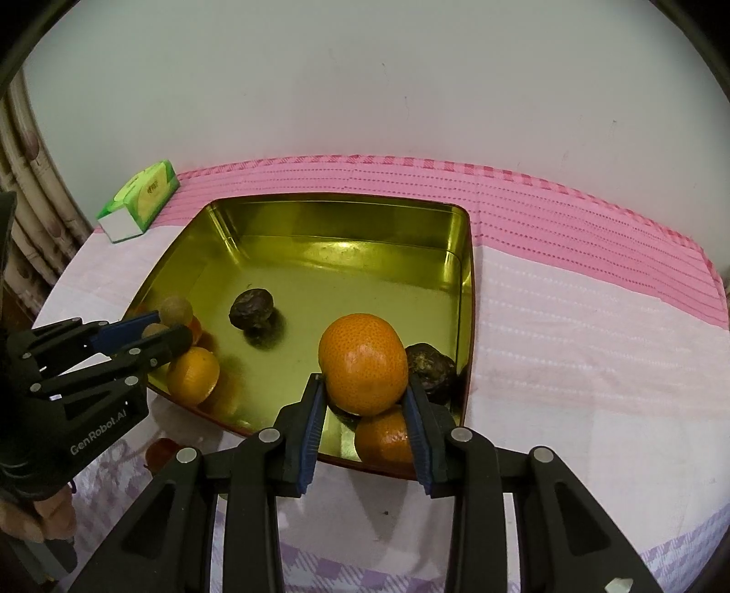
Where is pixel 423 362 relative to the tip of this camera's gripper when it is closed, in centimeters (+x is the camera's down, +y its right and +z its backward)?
(-0.9, 3.0, -1.2)

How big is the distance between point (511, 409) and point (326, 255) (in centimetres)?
18.5

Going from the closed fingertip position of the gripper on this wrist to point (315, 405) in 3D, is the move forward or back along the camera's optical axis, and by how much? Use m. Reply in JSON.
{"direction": "back", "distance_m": 0.033}

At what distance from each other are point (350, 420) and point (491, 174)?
31.6cm

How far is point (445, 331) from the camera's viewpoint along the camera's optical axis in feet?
0.600

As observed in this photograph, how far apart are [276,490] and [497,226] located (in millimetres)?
268

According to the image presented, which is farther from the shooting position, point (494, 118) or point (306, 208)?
point (494, 118)

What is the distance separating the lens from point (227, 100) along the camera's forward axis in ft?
0.964

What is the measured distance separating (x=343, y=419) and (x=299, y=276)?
0.122 m

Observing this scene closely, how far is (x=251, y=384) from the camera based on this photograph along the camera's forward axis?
17.4 centimetres

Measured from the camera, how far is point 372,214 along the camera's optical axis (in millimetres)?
211

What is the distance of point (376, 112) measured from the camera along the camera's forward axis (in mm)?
285

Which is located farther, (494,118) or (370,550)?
(494,118)

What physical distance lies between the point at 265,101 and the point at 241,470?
419 millimetres

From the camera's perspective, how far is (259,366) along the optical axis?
0.181 m

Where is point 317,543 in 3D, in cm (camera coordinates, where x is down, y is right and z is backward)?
(12.9, -2.5, -11.3)

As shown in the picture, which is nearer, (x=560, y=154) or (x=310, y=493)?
(x=310, y=493)

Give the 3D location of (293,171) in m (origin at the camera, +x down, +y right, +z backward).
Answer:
(-0.184, -0.093, -0.334)

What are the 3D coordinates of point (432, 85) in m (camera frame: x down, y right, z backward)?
(-0.258, 0.080, -0.238)

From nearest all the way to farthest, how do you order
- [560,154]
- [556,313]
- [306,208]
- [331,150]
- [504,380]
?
[504,380], [556,313], [306,208], [560,154], [331,150]

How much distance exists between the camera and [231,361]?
18.6cm

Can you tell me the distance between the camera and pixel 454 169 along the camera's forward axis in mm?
302

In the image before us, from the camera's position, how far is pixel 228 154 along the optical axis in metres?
0.375

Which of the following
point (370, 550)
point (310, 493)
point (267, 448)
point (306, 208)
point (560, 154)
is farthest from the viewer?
point (560, 154)

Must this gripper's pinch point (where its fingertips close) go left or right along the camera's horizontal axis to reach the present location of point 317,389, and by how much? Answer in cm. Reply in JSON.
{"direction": "left", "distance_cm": 1.9}

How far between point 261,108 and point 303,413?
1.332ft

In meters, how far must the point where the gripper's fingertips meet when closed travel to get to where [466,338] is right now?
0.058
